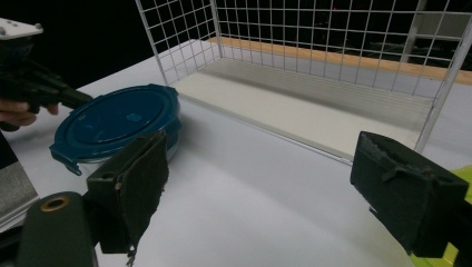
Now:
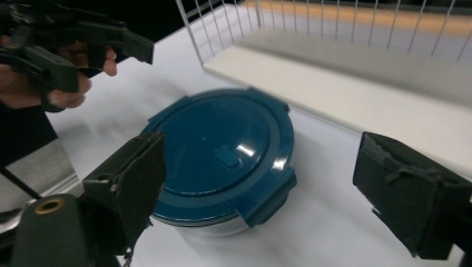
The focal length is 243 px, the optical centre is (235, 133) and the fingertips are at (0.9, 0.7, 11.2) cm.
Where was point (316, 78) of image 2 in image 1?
[267, 99]
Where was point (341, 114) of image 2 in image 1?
[286, 126]
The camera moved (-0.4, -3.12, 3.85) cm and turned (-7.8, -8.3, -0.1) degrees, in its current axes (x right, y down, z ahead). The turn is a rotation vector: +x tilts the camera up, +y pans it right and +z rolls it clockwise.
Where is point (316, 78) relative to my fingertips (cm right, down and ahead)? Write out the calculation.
Match in image 1: (267, 99)
Lens distortion: small
Corrected for the turn = (267, 99) rotated by (7.8, 8.3, 0.1) degrees = (305, 63)
Shift in y = 63 - 78 = -15 px
Pixels from centre = 63 - 133 = -70 px
Depth = (focal length * move down - pixels from centre * move ahead) / shift = (243 * (-3.12) - (-70) * 3.85) / (-15) = (-758.16 - (-269.5)) / (-15) = -488.66 / (-15) = 32.6 cm
Right of the camera = (x - centre x) * depth / focal length = (316 - 235) * 32.6 / 243 = 10.9 cm
Down from the camera = (y - centre y) * depth / focal length = (78 - 133) * 32.6 / 243 = -7.4 cm
Offset = (right, down, depth) - fingertips = (10.9, -7.4, 32.6) - (0.9, 0.7, 11.2) = (10.0, -8.1, 21.4) cm
Is that point where the fingertips would close? no
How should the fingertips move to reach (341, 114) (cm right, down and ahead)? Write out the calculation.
Match in image 1: (286, 126)
Lens distortion: small
Corrected for the turn = (286, 126) rotated by (7.8, 8.3, 0.1) degrees = (325, 92)
Shift in y = 92 - 114 = -22 px
Pixels from centre = 92 - 133 = -41 px
Depth = (focal length * move down - pixels from centre * move ahead) / shift = (243 * (-3.12) - (-41) * 3.85) / (-22) = (-758.16 - (-157.85)) / (-22) = -600.31 / (-22) = 27.3 cm
Right of the camera = (x - centre x) * depth / focal length = (341 - 235) * 27.3 / 243 = 11.9 cm
Down from the camera = (y - centre y) * depth / focal length = (114 - 133) * 27.3 / 243 = -2.1 cm
Offset = (right, down, depth) - fingertips = (11.9, -2.1, 27.3) - (0.9, 0.7, 11.2) = (11.0, -2.8, 16.1) cm
Is that point where the fingertips would close? no
